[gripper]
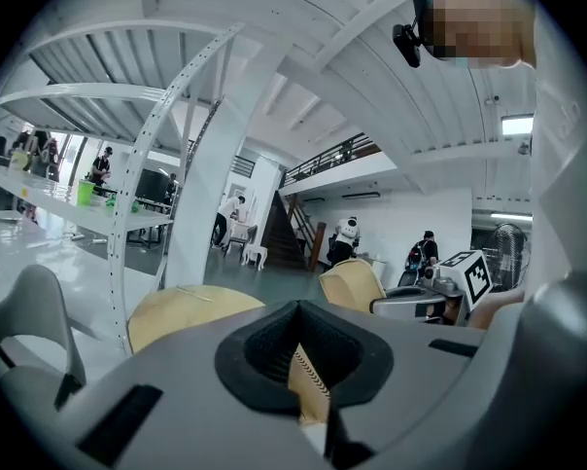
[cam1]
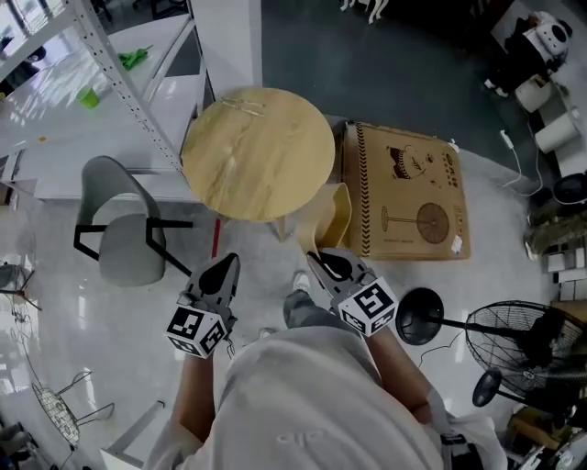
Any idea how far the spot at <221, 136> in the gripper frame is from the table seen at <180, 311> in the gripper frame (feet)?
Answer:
around 3 feet
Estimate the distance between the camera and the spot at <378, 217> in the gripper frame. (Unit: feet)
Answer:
around 11 feet
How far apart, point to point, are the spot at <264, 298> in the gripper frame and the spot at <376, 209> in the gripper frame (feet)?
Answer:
around 11 feet
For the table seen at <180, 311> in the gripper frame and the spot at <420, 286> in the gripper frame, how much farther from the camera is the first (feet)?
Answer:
around 1 foot
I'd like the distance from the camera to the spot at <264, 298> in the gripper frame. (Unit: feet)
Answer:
around 6 feet
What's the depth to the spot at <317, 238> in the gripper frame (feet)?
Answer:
around 12 feet
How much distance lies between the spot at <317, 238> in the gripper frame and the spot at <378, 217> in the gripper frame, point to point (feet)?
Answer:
around 5 feet
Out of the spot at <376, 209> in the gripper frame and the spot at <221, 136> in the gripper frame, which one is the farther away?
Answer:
the spot at <376, 209> in the gripper frame
